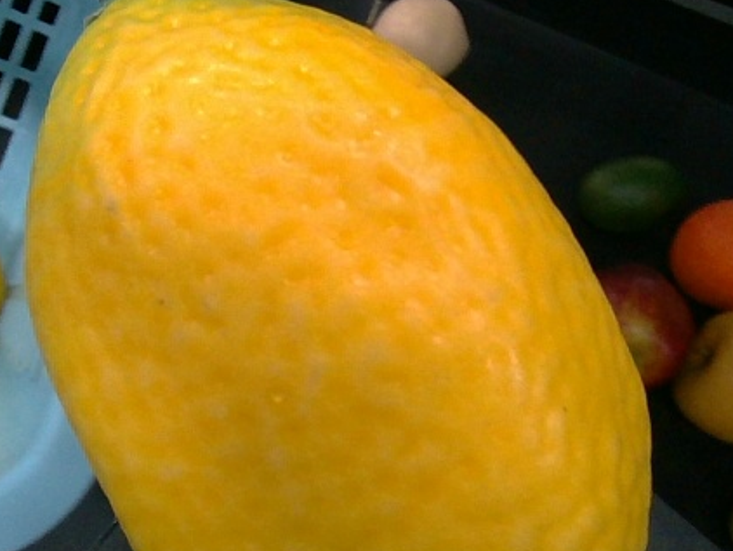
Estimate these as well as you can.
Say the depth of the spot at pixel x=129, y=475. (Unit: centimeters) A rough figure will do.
Approximately 6 centimeters.

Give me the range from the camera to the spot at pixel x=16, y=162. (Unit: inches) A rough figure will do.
Approximately 13 inches.

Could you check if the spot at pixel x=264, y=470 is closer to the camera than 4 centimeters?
No.

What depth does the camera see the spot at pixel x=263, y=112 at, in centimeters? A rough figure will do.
Approximately 6 centimeters.

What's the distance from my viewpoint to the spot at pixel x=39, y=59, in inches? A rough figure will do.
Approximately 13 inches.

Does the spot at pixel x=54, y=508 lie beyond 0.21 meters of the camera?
No.

